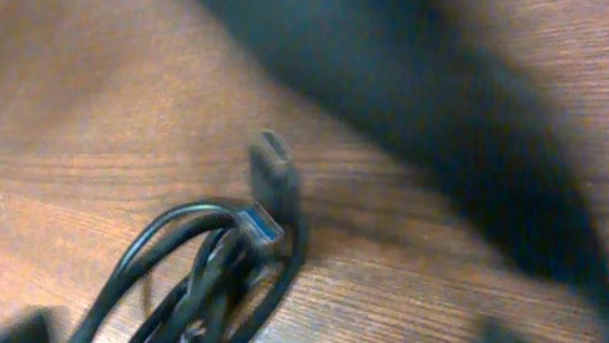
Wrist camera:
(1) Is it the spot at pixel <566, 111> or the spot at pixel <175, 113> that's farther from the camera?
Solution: The spot at pixel <175, 113>
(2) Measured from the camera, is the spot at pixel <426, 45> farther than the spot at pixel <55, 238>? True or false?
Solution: False
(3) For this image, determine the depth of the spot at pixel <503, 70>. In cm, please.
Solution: 18 centimetres
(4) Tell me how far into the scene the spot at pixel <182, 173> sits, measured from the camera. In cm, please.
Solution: 26 centimetres
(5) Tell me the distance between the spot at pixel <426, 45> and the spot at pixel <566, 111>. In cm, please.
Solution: 6 centimetres
